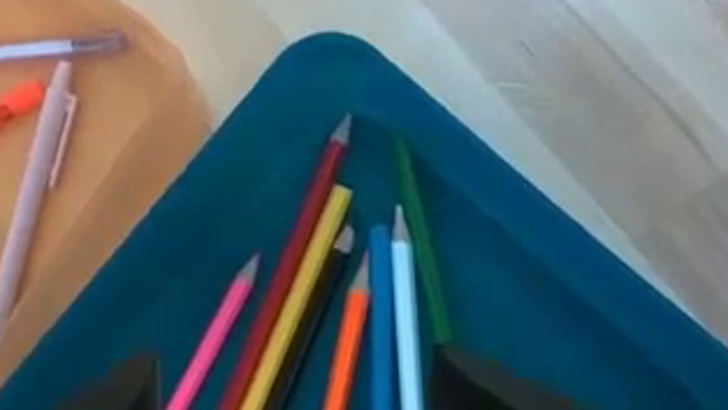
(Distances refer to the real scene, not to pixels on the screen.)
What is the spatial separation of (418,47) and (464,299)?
9.2 centimetres

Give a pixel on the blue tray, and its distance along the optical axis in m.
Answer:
(592, 318), 0.270 m

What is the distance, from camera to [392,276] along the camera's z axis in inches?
10.62

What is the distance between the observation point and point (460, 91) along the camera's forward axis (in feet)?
0.916

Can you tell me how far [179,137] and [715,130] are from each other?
184 mm

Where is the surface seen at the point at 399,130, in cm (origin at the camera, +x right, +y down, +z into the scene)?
(1.1, -2.5, 27.0)

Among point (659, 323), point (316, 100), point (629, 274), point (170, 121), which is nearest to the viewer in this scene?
point (629, 274)

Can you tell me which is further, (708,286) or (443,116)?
(708,286)

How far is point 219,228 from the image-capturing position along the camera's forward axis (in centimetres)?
27.8

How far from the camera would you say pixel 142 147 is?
0.942 ft

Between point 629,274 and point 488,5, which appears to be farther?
point 488,5

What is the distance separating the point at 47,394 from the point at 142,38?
14.2 cm

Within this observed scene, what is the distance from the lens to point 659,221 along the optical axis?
27.2 cm

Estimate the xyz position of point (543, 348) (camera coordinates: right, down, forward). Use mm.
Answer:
(60, 50, 271)

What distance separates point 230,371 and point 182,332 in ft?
0.080

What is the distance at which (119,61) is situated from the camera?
0.948 ft

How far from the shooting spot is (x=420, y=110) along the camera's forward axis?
0.227 m

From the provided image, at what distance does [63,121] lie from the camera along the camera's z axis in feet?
0.933
